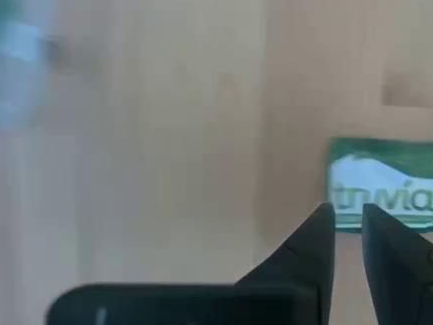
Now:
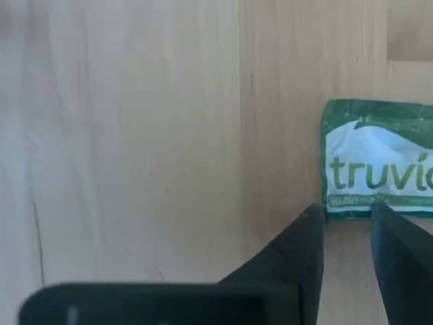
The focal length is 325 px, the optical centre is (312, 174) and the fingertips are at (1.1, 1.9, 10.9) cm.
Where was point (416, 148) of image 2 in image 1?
[402, 176]
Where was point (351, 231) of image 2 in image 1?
[350, 242]
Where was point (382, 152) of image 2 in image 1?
[376, 179]
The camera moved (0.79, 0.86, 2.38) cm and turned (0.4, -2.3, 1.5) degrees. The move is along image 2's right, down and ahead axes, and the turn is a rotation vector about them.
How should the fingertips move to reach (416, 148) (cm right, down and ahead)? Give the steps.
Same point in image 1: (402, 176)
Lens distortion: small
With the camera's turn undone = (402, 176) rotated by (-0.4, 2.3, -1.5) degrees = (416, 176)
Parallax in y = 176 - 148 = 28 px
Pixels from centre = 176 - 174 = 2 px
Depth = (focal length * move down - pixels from centre * move ahead) / parallax = (325 * 0.86 - 2 * 2.38) / 28 = (279.5 - 4.76) / 28 = 274.74 / 28 = 9.8 cm
Right of the camera = (x - centre x) * depth / focal length = (416 - 312) * 9.8 / 325 = 3.1 cm
Down from the camera = (y - centre y) * depth / focal length = (148 - 174) * 9.8 / 325 = -0.8 cm
Offset = (right, down, depth) - fingertips = (3.1, -0.8, 9.8) - (1.1, 1.9, 10.9) = (2.0, -2.7, -1.1) cm
Would the fingertips close on that exact spot? no
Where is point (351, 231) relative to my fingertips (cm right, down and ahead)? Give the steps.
Same point in image 1: (350, 242)
Lens distortion: small
With the camera's turn undone = (350, 242) rotated by (-0.4, 2.3, -1.5) degrees = (365, 244)
Parallax in x = 365 - 351 = 14 px
Pixels from centre = 365 - 312 = 53 px
Depth = (focal length * move right - pixels from centre * move ahead) / parallax = (325 * 0.79 - 53 * 2.38) / 14 = (256.75 - 126.14) / 14 = 130.61 / 14 = 9.3 cm
Right of the camera = (x - centre x) * depth / focal length = (351 - 312) * 9.3 / 325 = 1.1 cm
Down from the camera = (y - centre y) * depth / focal length = (231 - 174) * 9.3 / 325 = 1.6 cm
Offset = (right, down, depth) - fingertips = (1.1, 1.6, 9.3) - (1.1, 1.9, 10.9) = (0.0, -0.3, -1.6) cm
Would the fingertips close on that exact spot? yes
